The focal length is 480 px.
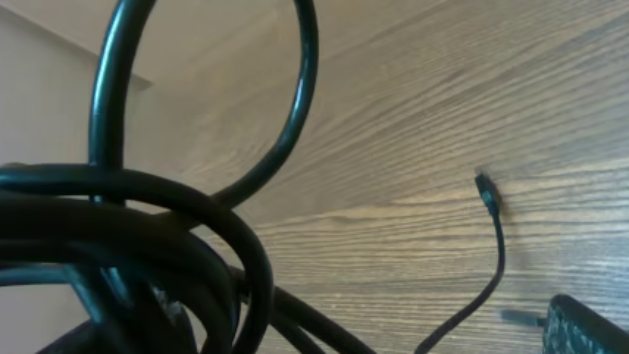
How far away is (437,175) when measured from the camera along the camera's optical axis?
41.4cm

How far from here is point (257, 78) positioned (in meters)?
0.719

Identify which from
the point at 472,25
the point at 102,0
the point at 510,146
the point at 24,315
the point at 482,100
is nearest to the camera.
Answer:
the point at 510,146

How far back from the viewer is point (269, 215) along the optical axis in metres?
0.578

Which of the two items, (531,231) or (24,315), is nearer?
(531,231)

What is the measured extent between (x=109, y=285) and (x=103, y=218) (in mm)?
13

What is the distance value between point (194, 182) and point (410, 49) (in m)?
0.407

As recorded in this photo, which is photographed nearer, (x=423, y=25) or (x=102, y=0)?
(x=423, y=25)

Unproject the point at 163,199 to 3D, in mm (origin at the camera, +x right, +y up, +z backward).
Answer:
(-26, -4, -88)

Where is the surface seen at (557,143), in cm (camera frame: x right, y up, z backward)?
(18.2, 2.5, -33.9)

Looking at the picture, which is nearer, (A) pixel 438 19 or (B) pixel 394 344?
(B) pixel 394 344

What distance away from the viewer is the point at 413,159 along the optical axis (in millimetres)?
440

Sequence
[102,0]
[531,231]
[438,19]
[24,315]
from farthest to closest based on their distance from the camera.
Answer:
[24,315] > [102,0] > [438,19] > [531,231]

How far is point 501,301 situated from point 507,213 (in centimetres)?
6.5

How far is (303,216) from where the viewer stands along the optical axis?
1.743 feet

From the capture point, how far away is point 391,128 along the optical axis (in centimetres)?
47.5

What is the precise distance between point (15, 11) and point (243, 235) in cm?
100.3

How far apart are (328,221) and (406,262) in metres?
0.114

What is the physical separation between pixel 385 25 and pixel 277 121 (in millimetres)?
194

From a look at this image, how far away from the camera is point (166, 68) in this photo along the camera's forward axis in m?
0.995

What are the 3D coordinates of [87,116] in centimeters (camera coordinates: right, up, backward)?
(-46.1, 12.6, -102.1)

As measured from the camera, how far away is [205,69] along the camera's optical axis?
0.879 meters

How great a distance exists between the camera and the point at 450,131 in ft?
1.370
